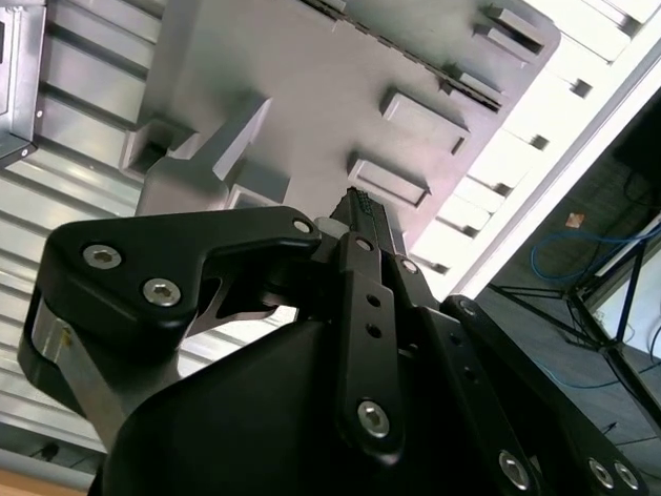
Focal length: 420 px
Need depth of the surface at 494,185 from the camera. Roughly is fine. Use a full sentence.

Relative to the camera, the surface at 494,185 sits at a depth of 30cm.

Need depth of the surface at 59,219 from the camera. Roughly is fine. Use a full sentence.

Relative to the camera, the surface at 59,219 sits at a depth of 33cm.

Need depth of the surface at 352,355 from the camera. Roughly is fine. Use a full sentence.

Relative to the camera, the surface at 352,355 sits at a depth of 8cm.

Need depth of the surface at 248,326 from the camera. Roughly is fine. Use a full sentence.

Relative to the camera, the surface at 248,326 sits at a depth of 39cm.

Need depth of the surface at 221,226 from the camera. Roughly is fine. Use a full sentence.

Relative to the camera, the surface at 221,226 sits at a depth of 10cm.

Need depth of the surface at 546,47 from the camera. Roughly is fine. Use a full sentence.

Relative to the camera, the surface at 546,47 sits at a depth of 22cm.

